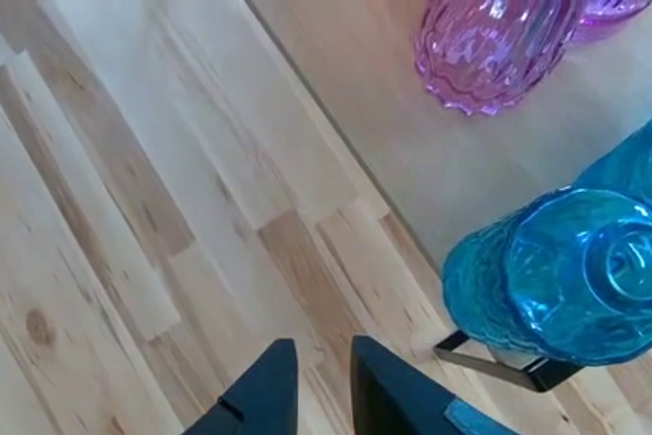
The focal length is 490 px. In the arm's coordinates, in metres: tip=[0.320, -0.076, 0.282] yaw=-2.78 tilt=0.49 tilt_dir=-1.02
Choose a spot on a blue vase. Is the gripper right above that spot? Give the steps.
Blue vase: pixel (569, 279)
Spot straight below the gripper: (325, 339)
Gap right in the picture: about 0.075 m
Gap up in the picture: about 0.022 m
Picture right, in the arm's axes = (cos(yaw), sin(yaw)) = (cos(-2.78), sin(-2.78)) = (-0.935, -0.354)
Picture up, in the arm's axes = (-sin(yaw), cos(yaw)) = (0.354, -0.935)
Move = gap right * picture right + gap up * picture up = 0.075 * (-0.935, -0.354) + 0.022 * (0.354, -0.935) = (-0.062, -0.047) m
New position = tip + move = (0.320, -0.076) + (-0.062, -0.047) = (0.258, -0.123) m
Distance to move = sqrt((-0.062)^2 + (-0.047)^2) = 0.078 m
Lined up (within 0.02 m)? 0.078 >= 0.02, so no
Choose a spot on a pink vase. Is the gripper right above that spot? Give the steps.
Pink vase: pixel (488, 40)
Spot straight below the gripper: (325, 339)
Gap right in the picture: about 0.073 m
Gap up in the picture: about 0.133 m
Picture right, in the arm's axes = (cos(yaw), sin(yaw)) = (cos(-2.78), sin(-2.78)) = (-0.935, -0.354)
Picture up, in the arm's axes = (-sin(yaw), cos(yaw)) = (0.354, -0.935)
Move = gap right * picture right + gap up * picture up = 0.073 * (-0.935, -0.354) + 0.133 * (0.354, -0.935) = (-0.021, -0.150) m
New position = tip + move = (0.320, -0.076) + (-0.021, -0.150) = (0.299, -0.226) m
Distance to move = sqrt((-0.021)^2 + (-0.150)^2) = 0.151 m
Lined up (within 0.02 m)? 0.151 >= 0.02, so no
